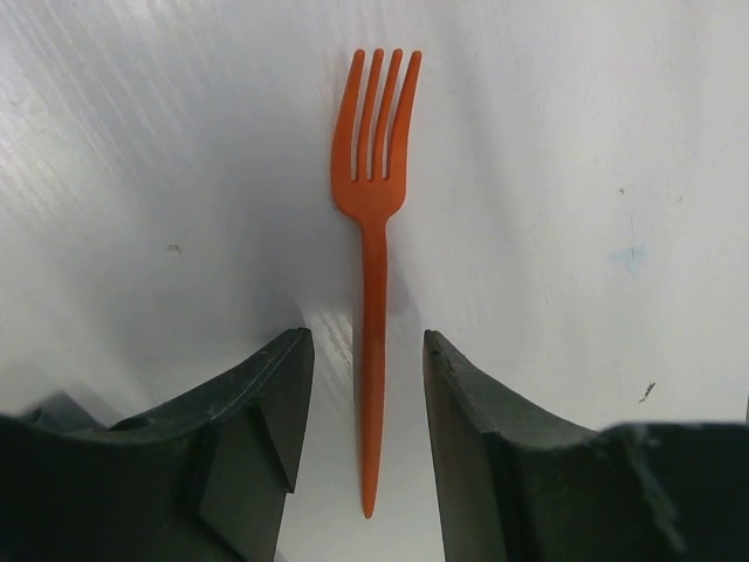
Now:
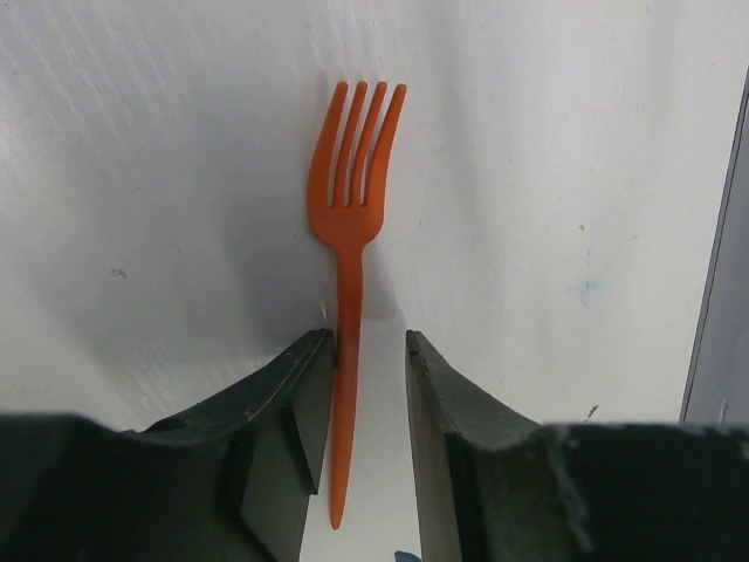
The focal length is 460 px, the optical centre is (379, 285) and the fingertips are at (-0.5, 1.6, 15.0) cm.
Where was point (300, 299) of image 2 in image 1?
[327, 277]
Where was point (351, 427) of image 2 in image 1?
[380, 414]
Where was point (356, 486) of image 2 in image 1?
[386, 475]
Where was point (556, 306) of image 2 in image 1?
[598, 275]
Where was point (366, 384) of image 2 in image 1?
[394, 371]
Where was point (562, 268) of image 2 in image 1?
[603, 235]
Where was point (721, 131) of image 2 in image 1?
out of view
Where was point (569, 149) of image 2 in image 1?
[598, 109]
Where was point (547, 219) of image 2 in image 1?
[581, 183]
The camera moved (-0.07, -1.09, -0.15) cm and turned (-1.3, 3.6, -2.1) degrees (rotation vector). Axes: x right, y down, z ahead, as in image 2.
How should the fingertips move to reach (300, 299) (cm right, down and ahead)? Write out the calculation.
Same point in image 1: (327, 277)
Lens distortion: small
Corrected for the turn = (327, 277) rotated by (1.3, -3.6, 2.1) degrees = (298, 264)
Shift in y = 264 − 299 = -35 px
Pixels from centre = 264 − 285 = -21 px
Depth = (focal length × move down − pixels from centre × move ahead) ÷ shift = (460 × (-1.09) − (-21) × (-0.15)) ÷ (-35) = (-501.4 − 3.15) ÷ (-35) = -504.55 ÷ (-35) = 14.4 cm
Right of the camera = (x − centre x) × depth ÷ focal length = (300 − 379) × 14.4 ÷ 460 = -2.5 cm
Down from the camera = (y − centre y) × depth ÷ focal length = (299 − 285) × 14.4 ÷ 460 = 0.4 cm
From the fingertips = (right, down, depth) − fingertips = (-2.5, 0.4, 14.4) − (-0.5, 1.6, 15.0) = (-2.0, -1.2, -0.6) cm
Between the fingers? maybe
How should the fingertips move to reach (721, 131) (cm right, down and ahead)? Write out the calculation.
Same point in image 1: out of view, so can't triangulate
Depth by eye ≈ 17.6 cm
Right of the camera ≈ 13.3 cm
Down from the camera ≈ -6.0 cm
From the fingertips = (right, down, depth) − fingertips = (13.3, -6.0, 17.6) − (-0.5, 1.6, 15.0) = (13.8, -7.6, 2.6) cm
Between the fingers? no
